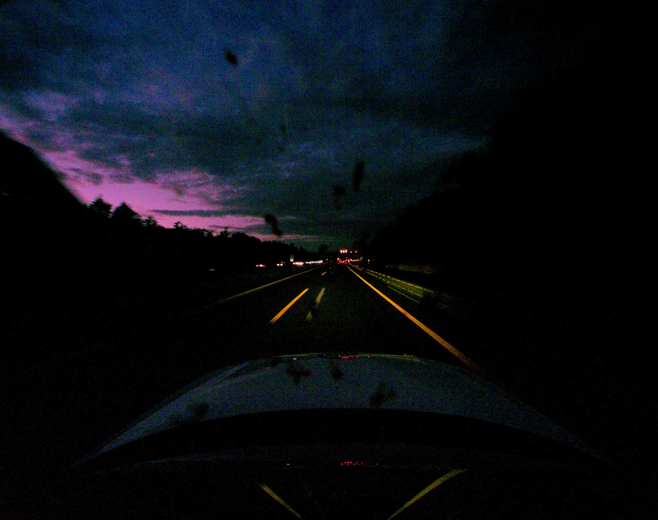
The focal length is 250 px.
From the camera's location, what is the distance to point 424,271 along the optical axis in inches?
706

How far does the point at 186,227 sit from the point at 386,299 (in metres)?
86.1

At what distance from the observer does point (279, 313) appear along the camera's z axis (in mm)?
7016

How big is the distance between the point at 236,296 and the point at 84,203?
8000 millimetres

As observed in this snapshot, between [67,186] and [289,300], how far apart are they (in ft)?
33.1

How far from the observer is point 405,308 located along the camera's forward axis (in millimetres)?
7445

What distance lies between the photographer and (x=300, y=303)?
8703 millimetres

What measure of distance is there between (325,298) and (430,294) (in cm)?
384

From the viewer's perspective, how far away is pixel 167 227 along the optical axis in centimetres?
7338

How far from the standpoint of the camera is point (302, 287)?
44.2 ft

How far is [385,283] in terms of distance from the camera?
14953 mm

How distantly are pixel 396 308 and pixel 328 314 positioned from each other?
7.07ft

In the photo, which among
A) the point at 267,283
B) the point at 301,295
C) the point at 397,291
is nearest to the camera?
the point at 301,295

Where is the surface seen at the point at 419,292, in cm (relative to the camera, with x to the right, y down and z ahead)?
(319, 126, 915)

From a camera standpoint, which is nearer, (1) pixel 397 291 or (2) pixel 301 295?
(2) pixel 301 295

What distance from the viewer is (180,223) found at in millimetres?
70476

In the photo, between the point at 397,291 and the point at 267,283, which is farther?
the point at 267,283

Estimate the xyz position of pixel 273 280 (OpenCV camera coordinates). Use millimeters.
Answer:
(-4363, 1609, 17942)

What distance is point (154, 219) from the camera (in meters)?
55.3

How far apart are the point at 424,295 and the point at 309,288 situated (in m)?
6.46

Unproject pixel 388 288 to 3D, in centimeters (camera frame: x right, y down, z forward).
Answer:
(278, 150, 1243)

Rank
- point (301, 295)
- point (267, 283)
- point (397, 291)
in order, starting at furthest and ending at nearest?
point (267, 283), point (397, 291), point (301, 295)
